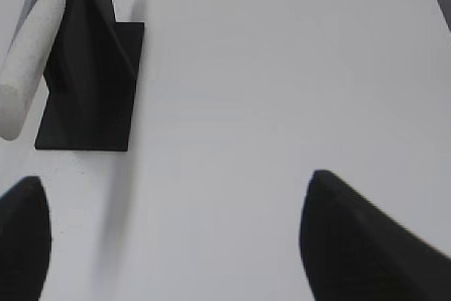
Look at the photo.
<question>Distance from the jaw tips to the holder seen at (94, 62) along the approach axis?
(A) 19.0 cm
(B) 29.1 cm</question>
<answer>(B) 29.1 cm</answer>
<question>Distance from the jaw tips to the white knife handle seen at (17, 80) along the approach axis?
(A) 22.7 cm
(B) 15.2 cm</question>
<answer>(B) 15.2 cm</answer>
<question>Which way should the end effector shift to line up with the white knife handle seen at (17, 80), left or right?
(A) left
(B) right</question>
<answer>(A) left</answer>
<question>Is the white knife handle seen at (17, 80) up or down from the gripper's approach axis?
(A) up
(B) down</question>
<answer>(B) down</answer>
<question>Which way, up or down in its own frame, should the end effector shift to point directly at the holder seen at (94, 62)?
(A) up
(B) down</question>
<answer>(B) down</answer>
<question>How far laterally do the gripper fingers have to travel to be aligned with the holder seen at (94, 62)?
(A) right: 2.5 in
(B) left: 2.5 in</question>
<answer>(B) left: 2.5 in</answer>
